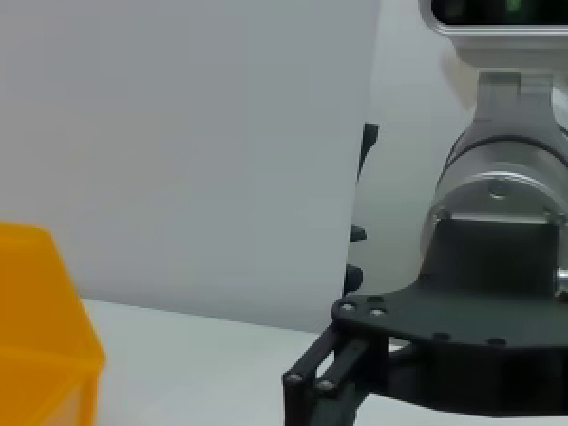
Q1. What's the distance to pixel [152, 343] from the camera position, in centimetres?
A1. about 78.2 cm

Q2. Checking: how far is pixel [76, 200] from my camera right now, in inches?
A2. about 34.3 in

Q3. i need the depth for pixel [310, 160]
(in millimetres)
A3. about 867 mm

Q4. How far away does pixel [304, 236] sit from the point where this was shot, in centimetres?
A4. about 88.1 cm

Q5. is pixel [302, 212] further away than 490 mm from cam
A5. yes

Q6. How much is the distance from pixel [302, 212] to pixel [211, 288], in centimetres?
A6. about 9.2 cm

